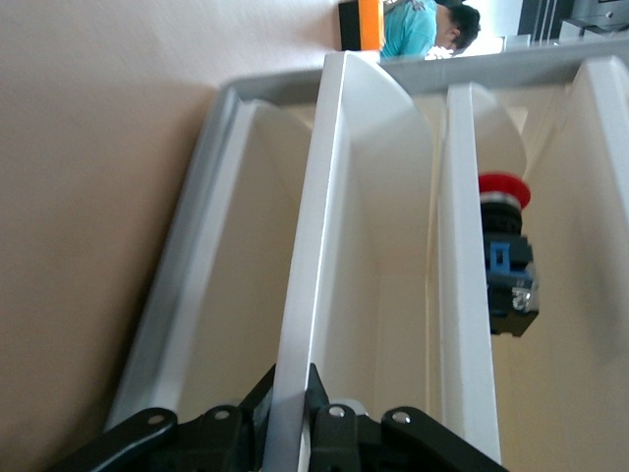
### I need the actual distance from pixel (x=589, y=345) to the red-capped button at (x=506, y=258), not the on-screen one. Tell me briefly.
0.059 meters

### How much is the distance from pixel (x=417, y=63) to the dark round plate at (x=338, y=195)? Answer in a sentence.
There isn't a dark round plate in this view.

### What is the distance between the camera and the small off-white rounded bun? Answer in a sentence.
I'd need a view that shows the small off-white rounded bun, and this one doesn't.

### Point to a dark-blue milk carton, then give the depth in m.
I don't see the dark-blue milk carton anywhere in the frame.

